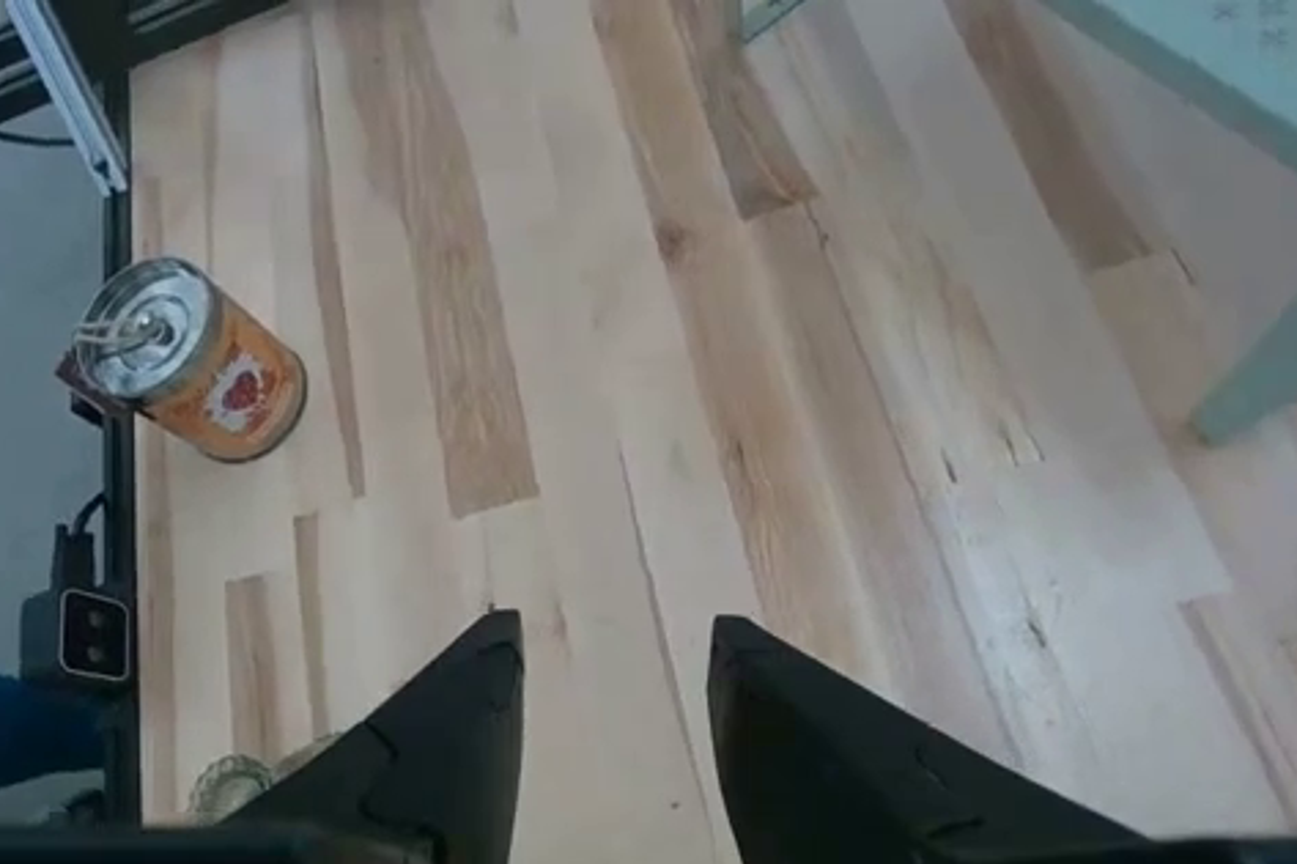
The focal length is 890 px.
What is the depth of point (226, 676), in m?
0.452
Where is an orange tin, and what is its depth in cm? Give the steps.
Position in the image: (182, 357)
Opposite edges: (160, 420), (232, 300)
Size in pixels = √((232 − 160)² + (420 − 300)²) = 140 px
Actual size ≈ 6.8 cm
Distance = focal length × actual size / size in pixels = 890 × 6.8 / 140 = 43.2 cm
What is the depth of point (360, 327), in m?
0.501
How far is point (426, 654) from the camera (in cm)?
42.6
